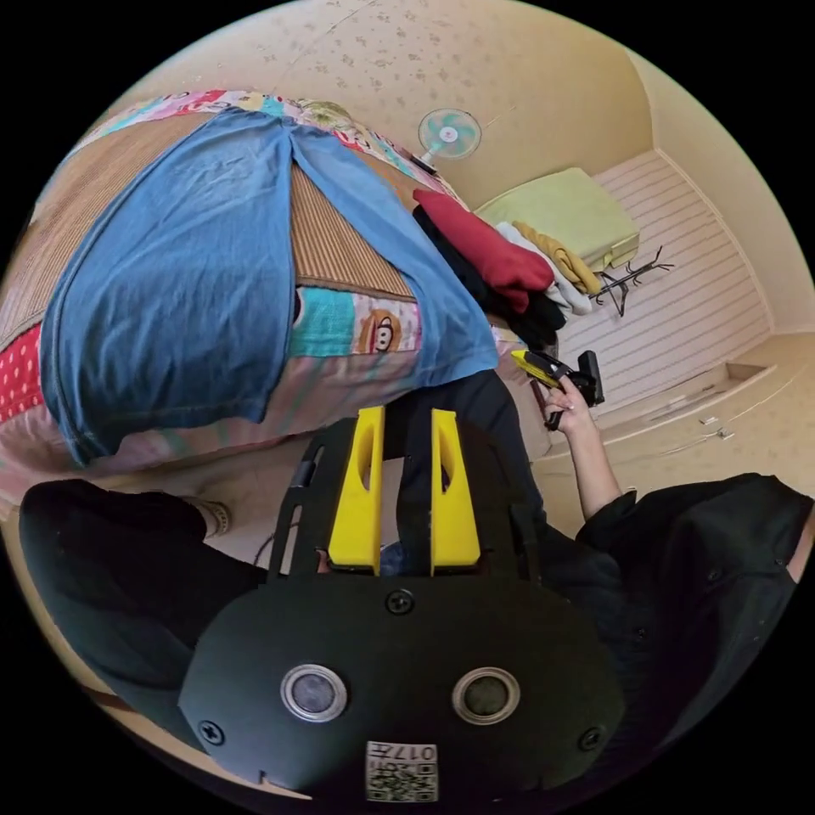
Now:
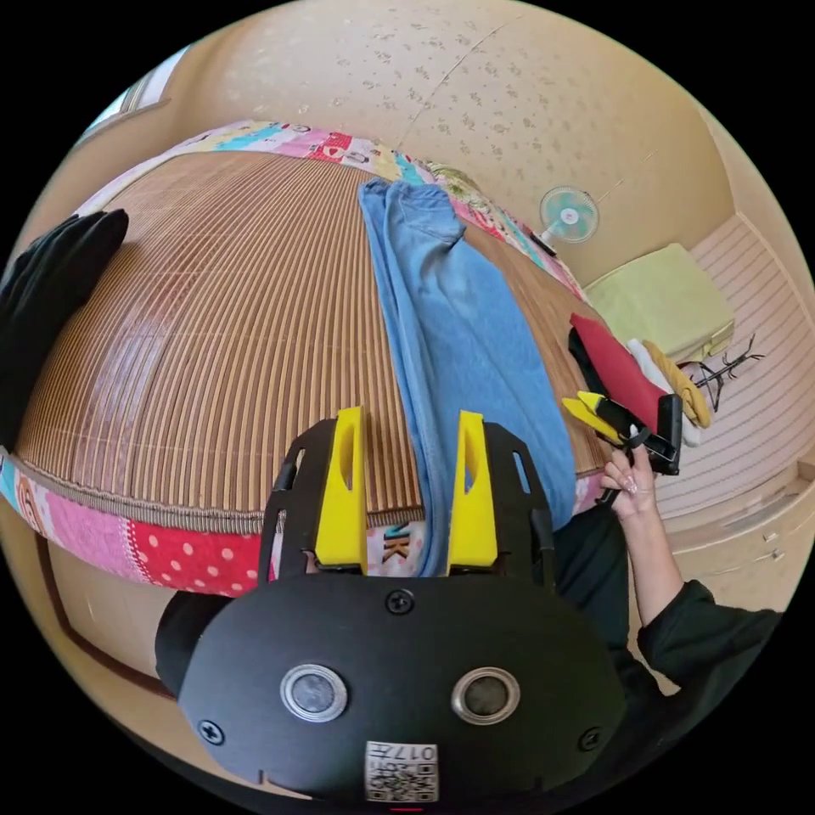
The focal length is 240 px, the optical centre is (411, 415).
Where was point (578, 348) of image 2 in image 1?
[422, 218]
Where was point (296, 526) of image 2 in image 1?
on the gripper
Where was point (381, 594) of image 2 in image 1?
on the gripper
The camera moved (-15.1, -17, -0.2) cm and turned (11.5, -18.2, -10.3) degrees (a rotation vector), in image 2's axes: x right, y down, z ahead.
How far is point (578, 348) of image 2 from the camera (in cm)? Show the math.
Match in image 1: (422, 218)
Lens distortion: too large to triangulate
Estimated depth ≈ 47.1 cm
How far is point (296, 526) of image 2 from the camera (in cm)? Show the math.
Match in image 1: it moves with the camera, so can't triangulate
Estimated depth ≈ 6.7 cm
